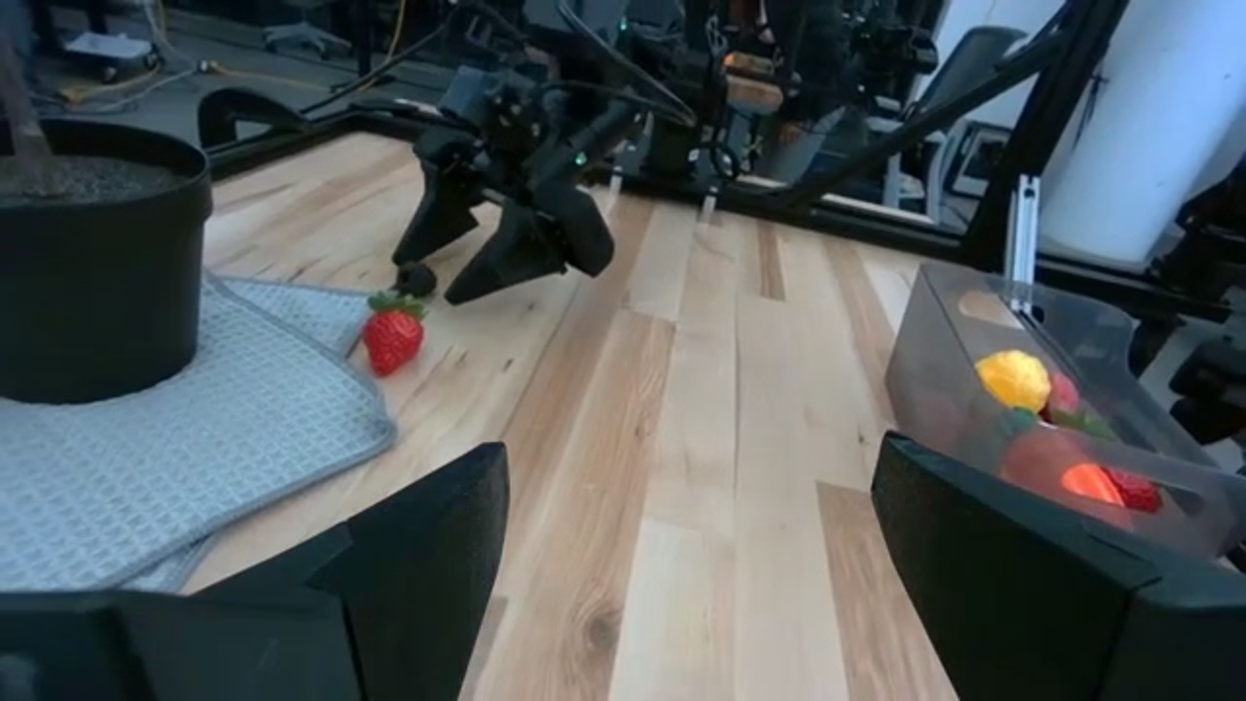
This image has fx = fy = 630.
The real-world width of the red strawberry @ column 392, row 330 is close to 33 millimetres.
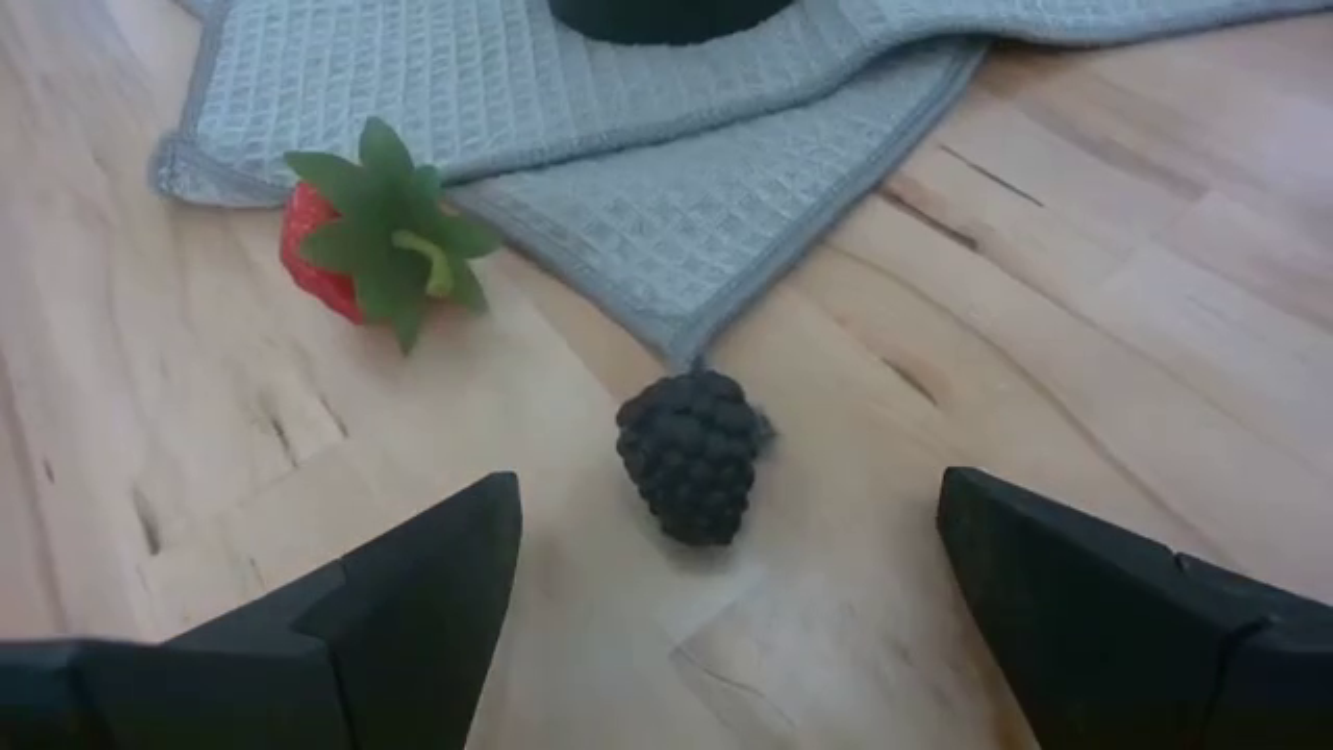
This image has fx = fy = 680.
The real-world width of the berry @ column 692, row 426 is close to 22 millimetres.
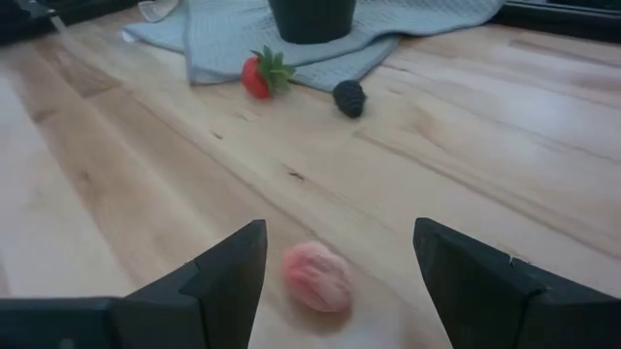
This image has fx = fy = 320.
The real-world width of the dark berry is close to 20 millimetres.
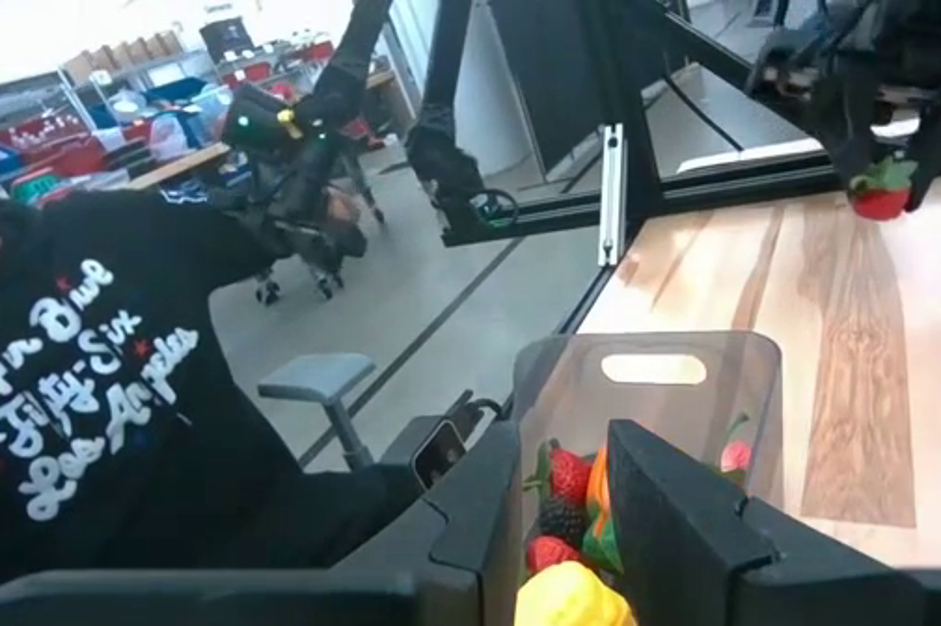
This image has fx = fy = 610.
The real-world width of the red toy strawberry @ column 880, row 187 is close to 34 millimetres.
